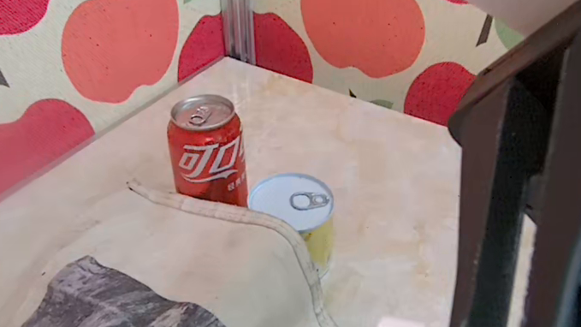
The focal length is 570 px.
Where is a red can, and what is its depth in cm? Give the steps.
Pixel: (203, 133)
Edge pixels: (201, 95), (211, 200)
Size in the image = √((211 − 201)² + (200 − 95)²) = 105 px
Real size ≈ 8.7 cm
Depth = focal length × real size / size in the image = 570 × 8.7 / 105 = 47.2 cm
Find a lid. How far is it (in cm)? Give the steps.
Pixel: (293, 197)
Edge pixels: (259, 181), (330, 215)
Size in the image = √((330 − 259)² + (215 − 181)²) = 79 px
Real size ≈ 7.0 cm
Depth = focal length × real size / size in the image = 570 × 7.0 / 79 = 50.5 cm
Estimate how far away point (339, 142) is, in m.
0.676
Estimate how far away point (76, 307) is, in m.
0.397
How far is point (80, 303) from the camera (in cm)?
39.8
